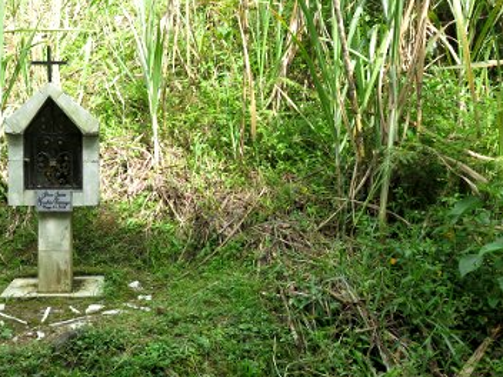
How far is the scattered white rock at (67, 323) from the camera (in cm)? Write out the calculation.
Edge pixels: (50, 326), (88, 318)
Actual size: about 22.2 cm
Size in pixels = sqrt((88 - 50)^2 + (326 - 318)^2) = 39 px
Focal length: about 710 px
Distance = focal length * actual size / size in pixels = 710 * 22.2 / 39 = 404.2 cm
